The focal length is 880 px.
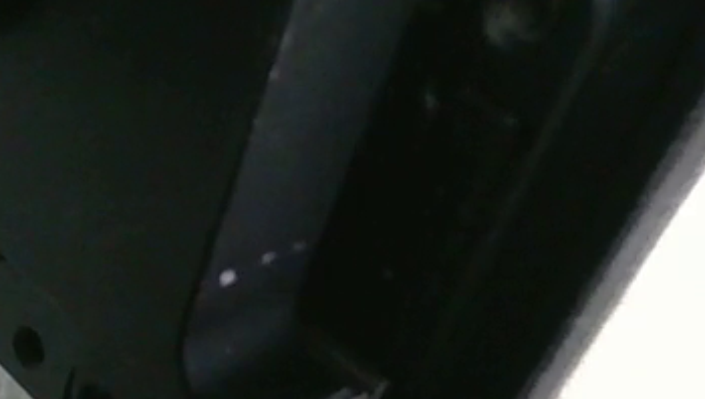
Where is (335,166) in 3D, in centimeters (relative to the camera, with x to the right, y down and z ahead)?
(-0.1, -0.2, 4.8)

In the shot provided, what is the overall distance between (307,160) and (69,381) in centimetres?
2.9

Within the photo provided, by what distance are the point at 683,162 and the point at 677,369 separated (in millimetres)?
141

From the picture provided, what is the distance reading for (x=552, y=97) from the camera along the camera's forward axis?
5.0 cm

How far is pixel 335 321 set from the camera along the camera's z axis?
5.8cm

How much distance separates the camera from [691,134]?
0.156 ft

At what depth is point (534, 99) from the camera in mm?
50

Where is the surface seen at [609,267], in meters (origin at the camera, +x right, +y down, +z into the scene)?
(0.014, 0.004, 0.051)

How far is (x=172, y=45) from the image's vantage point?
4.2 centimetres

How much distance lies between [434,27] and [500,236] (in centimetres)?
1.3

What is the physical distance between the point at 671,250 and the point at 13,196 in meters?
0.146

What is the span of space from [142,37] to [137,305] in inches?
0.57

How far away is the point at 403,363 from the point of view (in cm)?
5.7

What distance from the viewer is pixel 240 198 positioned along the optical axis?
0.142 ft

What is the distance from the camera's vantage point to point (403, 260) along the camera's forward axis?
5.5 cm

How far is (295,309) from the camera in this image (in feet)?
0.179

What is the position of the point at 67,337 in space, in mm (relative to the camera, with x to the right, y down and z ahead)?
(-20, 10, 60)
